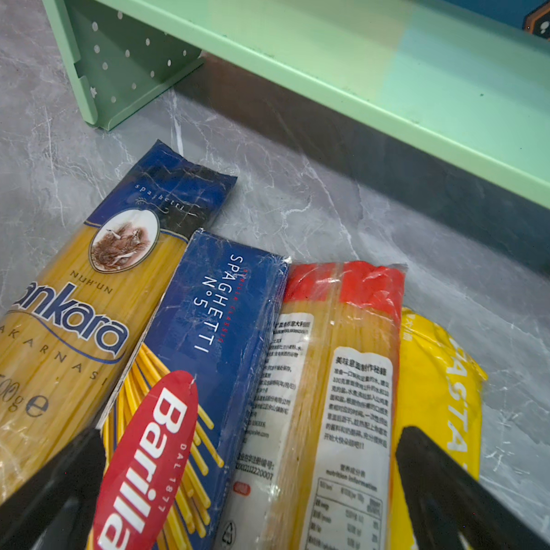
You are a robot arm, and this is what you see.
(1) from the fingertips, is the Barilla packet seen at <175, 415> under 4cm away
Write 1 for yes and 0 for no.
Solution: 0
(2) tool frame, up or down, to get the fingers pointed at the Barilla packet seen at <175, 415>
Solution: down
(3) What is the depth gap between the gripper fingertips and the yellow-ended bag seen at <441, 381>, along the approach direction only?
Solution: around 7.9cm
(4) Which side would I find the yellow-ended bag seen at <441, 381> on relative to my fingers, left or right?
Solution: right
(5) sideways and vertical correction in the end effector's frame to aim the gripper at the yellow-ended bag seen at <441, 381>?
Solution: right 11.9cm / down 6.0cm
